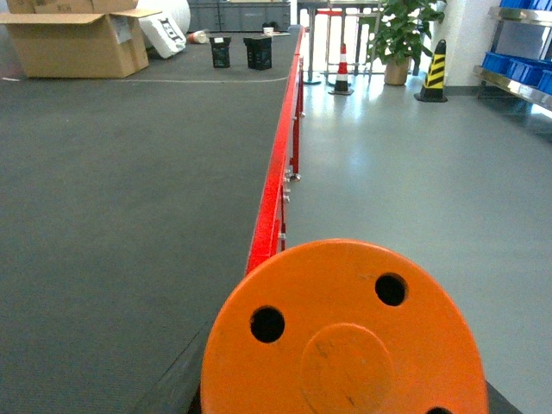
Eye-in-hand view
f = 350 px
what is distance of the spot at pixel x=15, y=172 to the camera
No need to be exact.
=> 75 cm.
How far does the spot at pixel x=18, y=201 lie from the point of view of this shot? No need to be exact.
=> 64 cm.
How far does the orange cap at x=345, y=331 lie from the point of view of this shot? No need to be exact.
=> 7 cm.
